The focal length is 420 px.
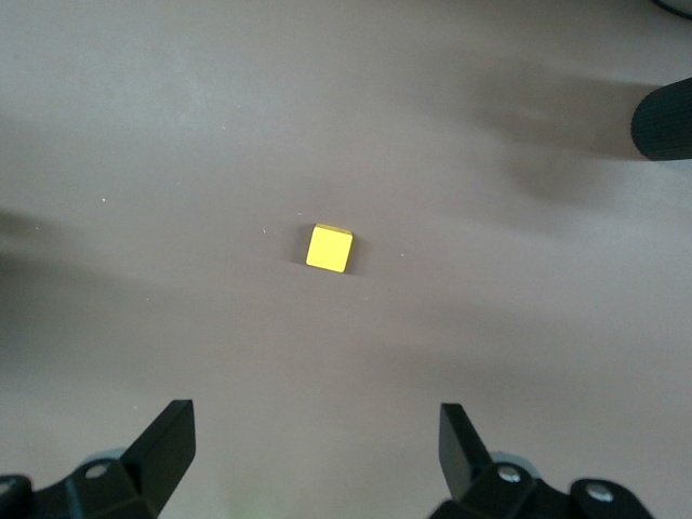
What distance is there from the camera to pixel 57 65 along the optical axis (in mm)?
533

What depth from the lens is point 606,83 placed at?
0.544 meters

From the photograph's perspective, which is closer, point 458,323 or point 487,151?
point 487,151

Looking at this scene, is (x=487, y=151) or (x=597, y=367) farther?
(x=597, y=367)

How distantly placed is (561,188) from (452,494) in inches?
21.14

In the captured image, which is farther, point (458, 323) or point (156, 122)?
point (458, 323)

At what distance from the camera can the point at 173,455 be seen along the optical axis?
133 mm

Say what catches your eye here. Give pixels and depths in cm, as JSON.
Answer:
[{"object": "block", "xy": [328, 248], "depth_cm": 53.2}]

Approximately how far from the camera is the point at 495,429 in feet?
2.088

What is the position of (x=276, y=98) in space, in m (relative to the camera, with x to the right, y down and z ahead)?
(-0.094, -0.212, 0.544)

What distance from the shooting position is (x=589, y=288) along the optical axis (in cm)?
59.6

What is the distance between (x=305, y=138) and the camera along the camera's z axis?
55.3cm

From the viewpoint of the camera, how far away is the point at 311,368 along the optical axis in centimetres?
61.5

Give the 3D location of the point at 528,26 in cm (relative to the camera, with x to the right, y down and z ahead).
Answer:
(22.9, -30.0, 53.0)

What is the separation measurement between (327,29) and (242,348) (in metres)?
0.447

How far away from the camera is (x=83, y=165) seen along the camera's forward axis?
557 millimetres

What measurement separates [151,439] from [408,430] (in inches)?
22.57

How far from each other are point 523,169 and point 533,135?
4.5 cm
